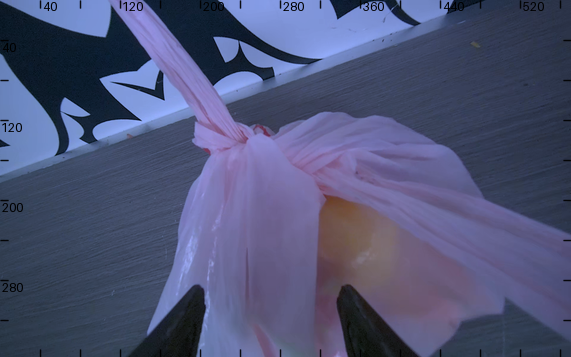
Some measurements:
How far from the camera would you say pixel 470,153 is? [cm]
Somewhere near 21.9 cm.
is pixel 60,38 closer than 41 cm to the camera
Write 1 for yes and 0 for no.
1
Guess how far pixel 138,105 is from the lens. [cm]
The depth is 32.7 cm.
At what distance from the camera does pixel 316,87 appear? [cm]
Looks like 29.1 cm.
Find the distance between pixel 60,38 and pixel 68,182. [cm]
~21.8 cm
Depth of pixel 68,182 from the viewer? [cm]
It's roughly 34.1 cm from the lens.
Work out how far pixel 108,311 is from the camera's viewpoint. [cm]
Estimated at 25.4 cm.
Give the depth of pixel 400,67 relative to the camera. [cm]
It's 27.1 cm away.
